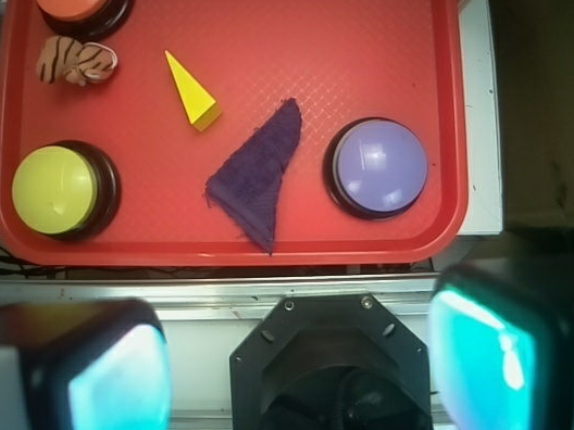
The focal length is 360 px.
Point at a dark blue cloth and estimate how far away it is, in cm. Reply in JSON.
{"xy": [256, 179], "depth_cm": 29.3}
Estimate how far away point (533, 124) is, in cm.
31.1
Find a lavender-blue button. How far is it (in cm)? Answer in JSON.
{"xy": [378, 165], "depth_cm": 28.1}
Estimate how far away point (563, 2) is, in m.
0.294
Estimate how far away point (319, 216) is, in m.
0.305
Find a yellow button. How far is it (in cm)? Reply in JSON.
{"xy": [58, 191], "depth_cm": 27.0}
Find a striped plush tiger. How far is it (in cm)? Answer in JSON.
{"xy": [74, 59], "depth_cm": 27.5}
